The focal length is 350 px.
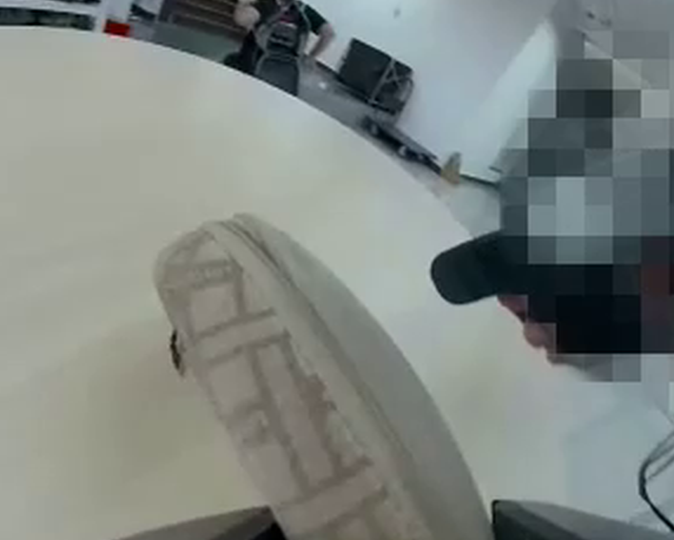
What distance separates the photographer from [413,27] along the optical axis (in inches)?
172.67

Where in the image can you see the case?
[319,427]

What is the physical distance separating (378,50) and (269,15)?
2348mm

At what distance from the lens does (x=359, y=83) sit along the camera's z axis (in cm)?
453.7

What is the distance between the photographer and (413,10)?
431.6 cm

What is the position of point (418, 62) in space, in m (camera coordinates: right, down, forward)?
(0.995, -2.798, 4.465)

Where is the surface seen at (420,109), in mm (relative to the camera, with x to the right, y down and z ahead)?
(1058, -2172, 4594)

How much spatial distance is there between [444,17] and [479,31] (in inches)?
20.66

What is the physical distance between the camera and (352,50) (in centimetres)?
450.0

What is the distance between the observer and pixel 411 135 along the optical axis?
4.76 meters

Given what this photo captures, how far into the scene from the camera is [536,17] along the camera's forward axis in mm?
3450

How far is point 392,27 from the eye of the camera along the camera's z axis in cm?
455.3

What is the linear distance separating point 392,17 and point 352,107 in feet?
5.00

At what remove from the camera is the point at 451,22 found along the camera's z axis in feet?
13.37
